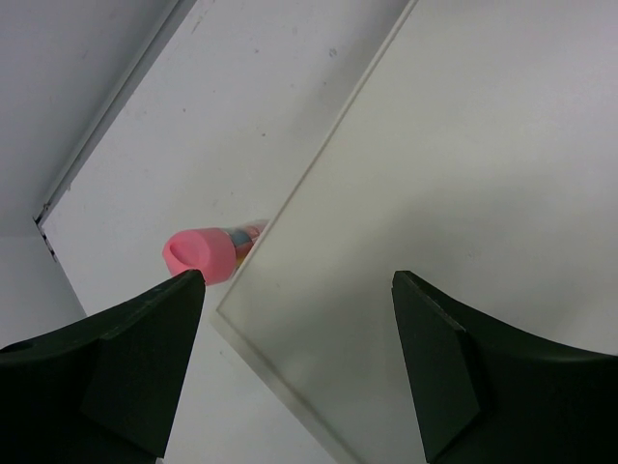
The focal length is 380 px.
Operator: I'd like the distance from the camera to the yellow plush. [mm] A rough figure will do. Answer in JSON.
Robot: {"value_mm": null}
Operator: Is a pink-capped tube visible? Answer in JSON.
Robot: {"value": true}
